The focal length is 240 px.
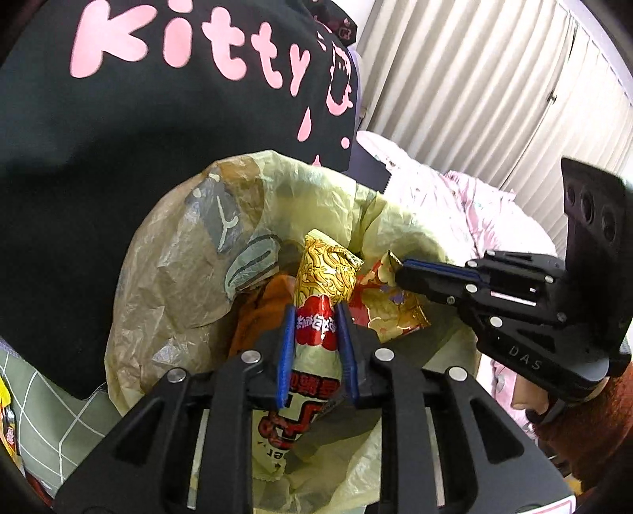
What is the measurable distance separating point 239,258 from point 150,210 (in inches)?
2.77

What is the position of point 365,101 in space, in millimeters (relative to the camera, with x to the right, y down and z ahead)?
(376, -1102, 1476)

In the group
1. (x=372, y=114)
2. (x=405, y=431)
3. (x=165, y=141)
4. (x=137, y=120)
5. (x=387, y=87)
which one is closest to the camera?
(x=405, y=431)

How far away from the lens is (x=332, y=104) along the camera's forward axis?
1.581 ft

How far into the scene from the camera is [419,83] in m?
1.256

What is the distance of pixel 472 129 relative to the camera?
52.69 inches

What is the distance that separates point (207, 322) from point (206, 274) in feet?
0.096

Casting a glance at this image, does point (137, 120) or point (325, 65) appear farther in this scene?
point (325, 65)

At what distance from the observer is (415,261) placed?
0.143 meters

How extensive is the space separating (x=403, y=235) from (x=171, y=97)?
0.179 metres

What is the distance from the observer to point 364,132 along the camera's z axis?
1.127 meters

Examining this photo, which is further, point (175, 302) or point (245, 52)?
point (245, 52)

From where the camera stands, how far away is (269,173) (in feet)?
0.520

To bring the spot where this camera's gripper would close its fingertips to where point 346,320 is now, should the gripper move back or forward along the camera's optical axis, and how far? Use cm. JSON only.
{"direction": "back", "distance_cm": 2.9}

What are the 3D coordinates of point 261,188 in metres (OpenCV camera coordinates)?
(-0.036, -0.045, 0.162)

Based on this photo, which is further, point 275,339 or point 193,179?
point 193,179

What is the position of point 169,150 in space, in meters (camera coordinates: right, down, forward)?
(-0.088, -0.063, 0.120)

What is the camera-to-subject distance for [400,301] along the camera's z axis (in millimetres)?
149

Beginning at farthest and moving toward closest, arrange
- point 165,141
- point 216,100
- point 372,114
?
point 372,114
point 216,100
point 165,141

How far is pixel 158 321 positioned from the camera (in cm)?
9.4

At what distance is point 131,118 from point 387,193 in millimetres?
799

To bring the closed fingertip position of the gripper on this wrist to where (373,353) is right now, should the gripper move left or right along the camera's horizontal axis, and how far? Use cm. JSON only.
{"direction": "right", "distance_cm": 2.1}

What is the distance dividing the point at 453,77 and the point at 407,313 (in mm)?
1832

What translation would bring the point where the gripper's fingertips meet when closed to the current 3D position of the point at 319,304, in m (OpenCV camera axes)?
(0.003, -0.011, -0.019)

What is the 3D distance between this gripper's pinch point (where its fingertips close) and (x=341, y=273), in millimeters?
29

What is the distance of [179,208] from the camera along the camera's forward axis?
114 mm

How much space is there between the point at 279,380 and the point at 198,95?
0.543 feet
